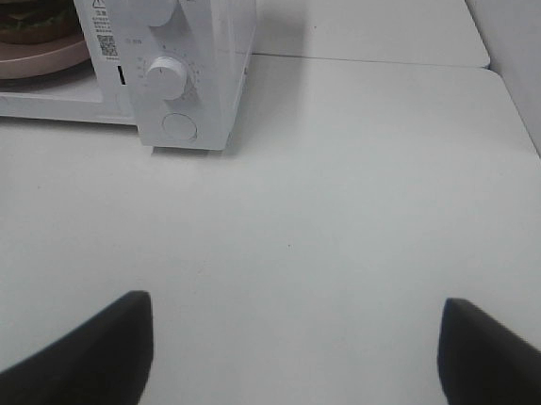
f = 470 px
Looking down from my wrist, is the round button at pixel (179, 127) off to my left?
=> yep
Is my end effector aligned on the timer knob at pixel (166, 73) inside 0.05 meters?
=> nope
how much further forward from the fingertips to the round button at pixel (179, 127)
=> 39.6 centimeters
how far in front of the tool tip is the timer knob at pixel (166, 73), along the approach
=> 35.2 centimeters
